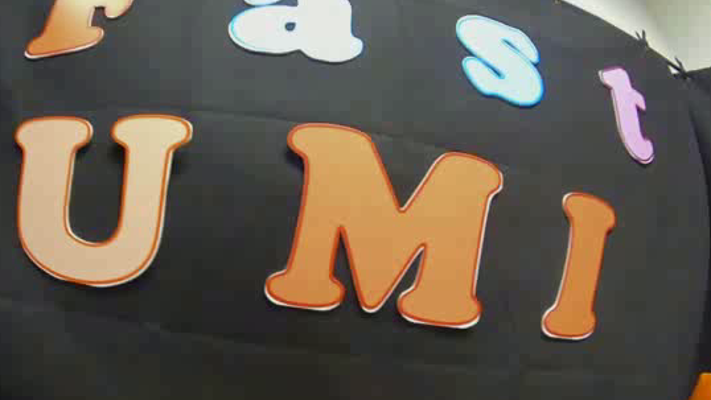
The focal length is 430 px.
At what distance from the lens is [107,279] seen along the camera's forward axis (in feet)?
1.838

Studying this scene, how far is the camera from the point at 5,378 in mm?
495

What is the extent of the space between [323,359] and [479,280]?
295 mm

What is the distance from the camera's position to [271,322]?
0.610m

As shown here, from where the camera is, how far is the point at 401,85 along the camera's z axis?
27.55 inches

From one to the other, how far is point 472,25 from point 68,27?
29.43 inches

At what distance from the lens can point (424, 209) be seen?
667mm

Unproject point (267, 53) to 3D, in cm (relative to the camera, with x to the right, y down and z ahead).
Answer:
(-12.2, -28.0, 66.0)

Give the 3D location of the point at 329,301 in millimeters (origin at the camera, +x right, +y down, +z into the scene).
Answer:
(-36, 173, 624)

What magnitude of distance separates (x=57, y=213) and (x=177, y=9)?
460 mm

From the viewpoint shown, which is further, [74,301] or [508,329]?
[508,329]

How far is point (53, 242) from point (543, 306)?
0.856 m

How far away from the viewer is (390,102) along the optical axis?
690 mm

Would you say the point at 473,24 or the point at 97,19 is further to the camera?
the point at 473,24

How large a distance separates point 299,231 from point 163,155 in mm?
248

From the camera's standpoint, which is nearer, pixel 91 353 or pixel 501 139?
pixel 91 353

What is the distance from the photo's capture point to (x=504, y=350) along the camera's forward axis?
679 millimetres

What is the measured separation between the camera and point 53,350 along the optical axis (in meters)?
0.528

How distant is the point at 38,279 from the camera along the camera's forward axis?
0.535 m

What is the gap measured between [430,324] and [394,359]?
0.087 metres

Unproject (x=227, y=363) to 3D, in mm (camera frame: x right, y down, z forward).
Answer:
(-192, 291, 592)
